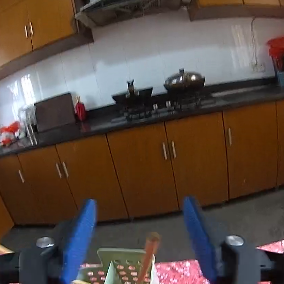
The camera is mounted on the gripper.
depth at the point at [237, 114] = 126 centimeters.
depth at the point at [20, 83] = 188 centimeters.
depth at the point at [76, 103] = 187 centimeters.
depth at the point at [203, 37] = 166 centimeters.
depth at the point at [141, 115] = 143 centimeters.
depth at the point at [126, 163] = 140 centimeters.
